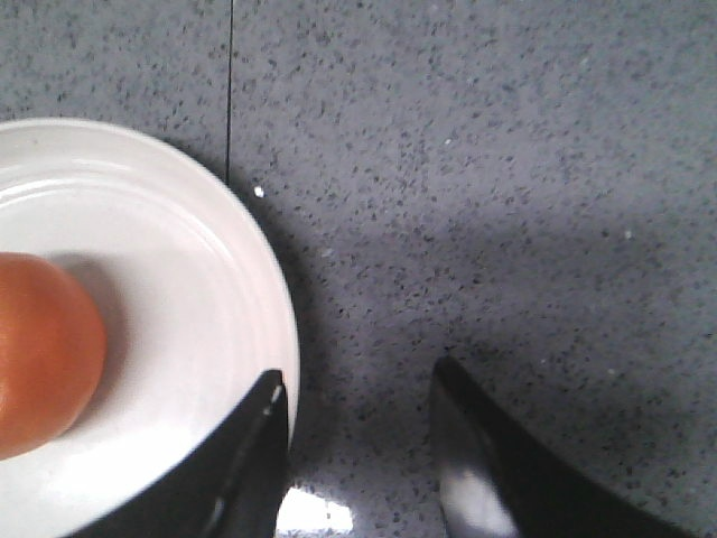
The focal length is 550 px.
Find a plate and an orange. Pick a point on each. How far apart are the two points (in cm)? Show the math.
Plate: pixel (175, 262), depth ≈ 22.9 cm
Orange: pixel (53, 339), depth ≈ 17.9 cm
Gap in the image plane ≈ 3.3 cm
Depth gap = 22.9 - 17.9 = 5.0 cm
Distance = sqrt(gap in the image plane^2 + depth gap^2) = sqrt(3.3^2 + 5.0^2) = 6.0 cm
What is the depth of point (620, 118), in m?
0.240
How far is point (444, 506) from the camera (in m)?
0.101
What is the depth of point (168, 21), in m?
0.261
